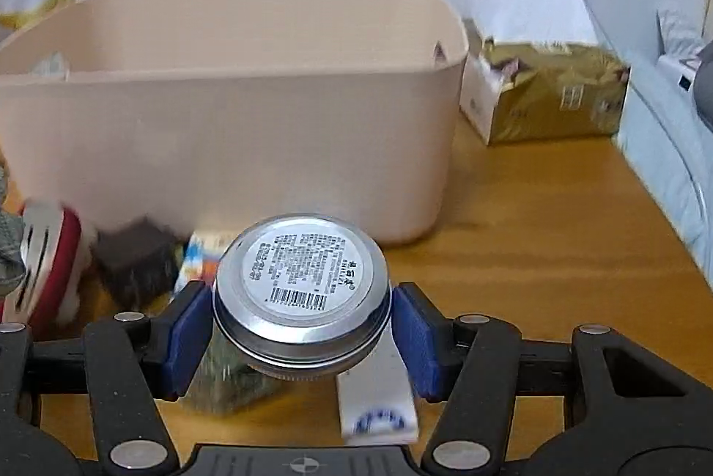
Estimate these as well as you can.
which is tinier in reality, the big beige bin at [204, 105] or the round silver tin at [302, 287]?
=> the round silver tin
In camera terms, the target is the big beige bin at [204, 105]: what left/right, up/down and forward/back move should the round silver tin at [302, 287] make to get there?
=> 47 mm left / 61 mm up / 127 mm forward
